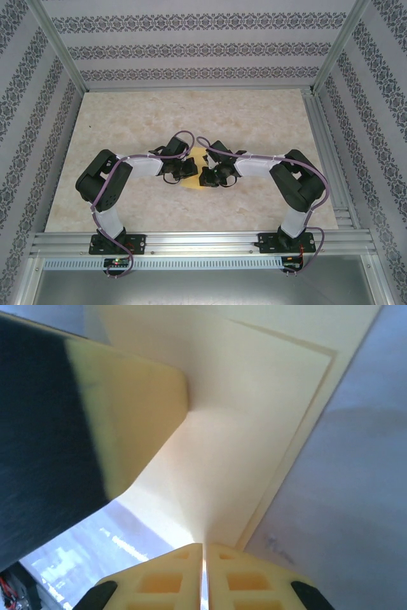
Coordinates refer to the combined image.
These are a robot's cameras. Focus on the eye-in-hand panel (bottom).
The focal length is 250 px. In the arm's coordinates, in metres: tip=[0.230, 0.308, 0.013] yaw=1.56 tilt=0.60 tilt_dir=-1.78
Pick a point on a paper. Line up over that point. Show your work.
Paper: pixel (254, 419)
Spot straight below the gripper: (213, 546)
Error right in the picture ~ 0.013 m
Error up in the picture ~ 0.051 m
Picture right, in the arm's axes = (cos(yaw), sin(yaw)) = (cos(1.56), sin(1.56)) = (0.011, 1.000)
Picture up, in the arm's axes = (-sin(yaw), cos(yaw)) = (-1.000, 0.011)
Move = error right * picture right + error up * picture up = 0.013 * (0.011, 1.000) + 0.051 * (-1.000, 0.011) = (-0.051, 0.014) m
New position = tip + move = (0.230, 0.308) + (-0.051, 0.014) = (0.179, 0.322) m
Distance to move = sqrt((-0.051)**2 + 0.014**2) = 0.053 m
Lined up already (within 0.02 m)? 0.053 >= 0.02, so no
